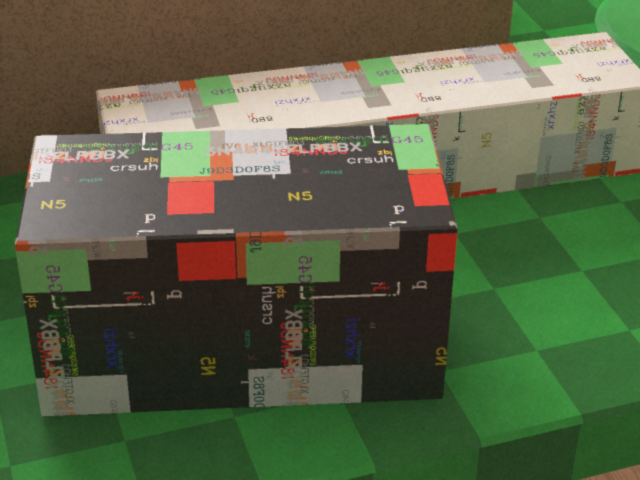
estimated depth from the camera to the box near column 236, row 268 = 38.9 cm
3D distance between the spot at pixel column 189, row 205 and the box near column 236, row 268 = 2.4 cm
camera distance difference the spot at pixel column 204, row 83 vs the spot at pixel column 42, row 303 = 11.6 cm
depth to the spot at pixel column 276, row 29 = 54.4 cm
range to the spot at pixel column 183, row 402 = 41.9 cm
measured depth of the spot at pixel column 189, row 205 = 39.4 cm
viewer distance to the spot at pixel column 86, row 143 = 42.1 cm
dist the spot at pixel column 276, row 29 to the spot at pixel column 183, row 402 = 18.7 cm
